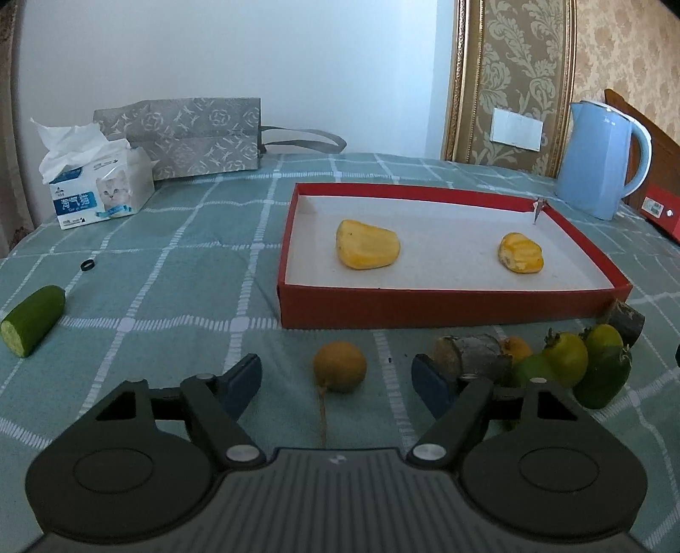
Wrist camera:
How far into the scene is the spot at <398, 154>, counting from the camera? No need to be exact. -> The spot at <398, 154> sits about 776 millimeters away.
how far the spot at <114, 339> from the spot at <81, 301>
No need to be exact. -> That's roughly 70 millimeters.
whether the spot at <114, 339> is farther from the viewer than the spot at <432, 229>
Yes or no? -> no
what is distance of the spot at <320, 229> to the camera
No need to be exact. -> 308 millimeters, roughly.
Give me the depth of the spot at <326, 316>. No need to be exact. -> Around 194 millimeters.
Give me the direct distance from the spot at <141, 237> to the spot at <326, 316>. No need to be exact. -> roughly 235 millimeters
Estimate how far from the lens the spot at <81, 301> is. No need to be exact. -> Around 203 millimeters.
